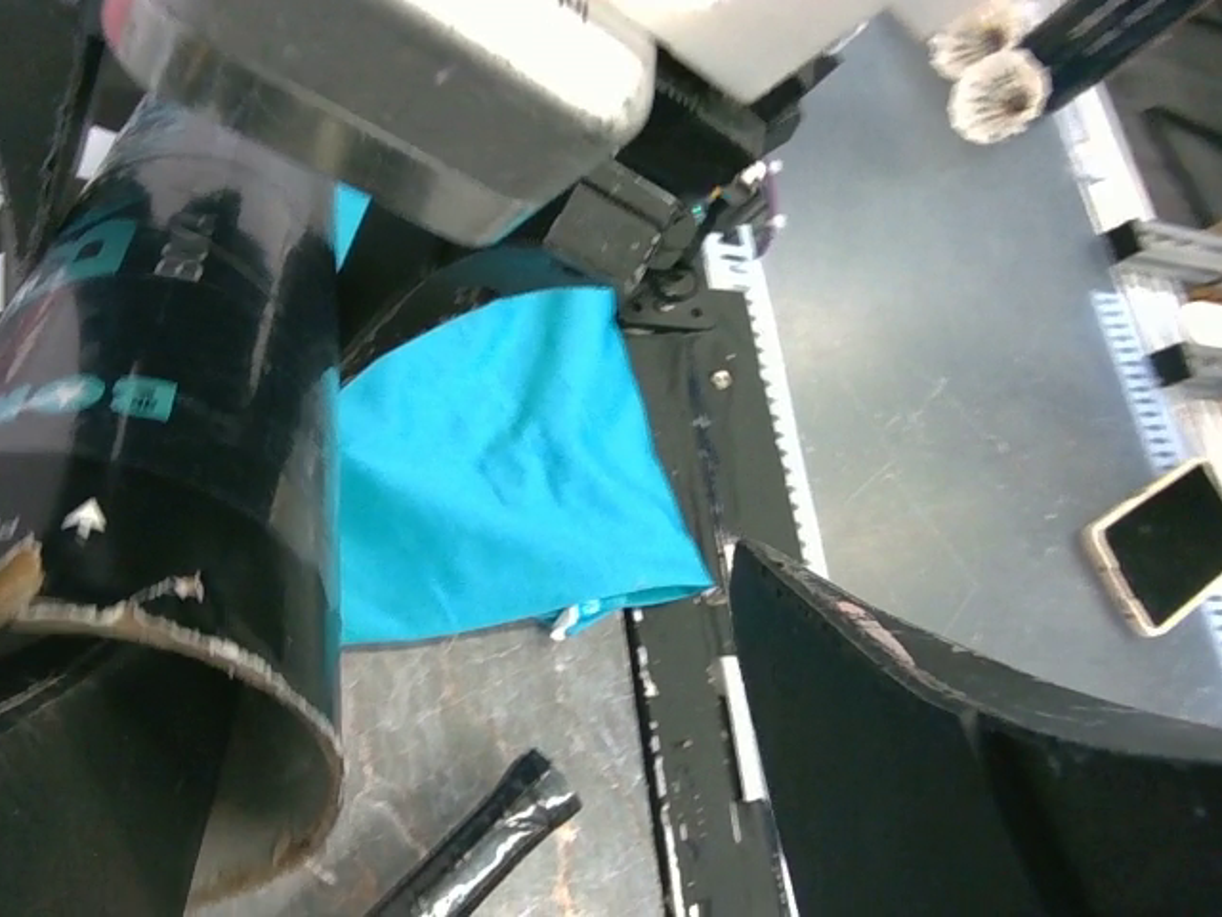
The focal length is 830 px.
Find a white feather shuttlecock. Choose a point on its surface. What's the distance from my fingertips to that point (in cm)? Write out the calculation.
Where the fingertips would meet: pixel (489, 564), depth ≈ 14.9 cm
White feather shuttlecock: pixel (1001, 86), depth ≈ 65.0 cm
Forward = object depth - fingertip depth = 65.0 - 14.9 = 50.1 cm
Right of the fingertips ≈ 40.1 cm
Down from the fingertips ≈ -31.6 cm
Total distance = √(forward² + right² + down²) = √(50.1² + 40.1² + (-31.6)²) = 71.5 cm
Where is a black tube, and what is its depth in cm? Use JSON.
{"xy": [529, 803], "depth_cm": 30.9}
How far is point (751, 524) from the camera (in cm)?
45.2
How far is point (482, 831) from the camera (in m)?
0.303
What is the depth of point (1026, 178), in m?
0.674
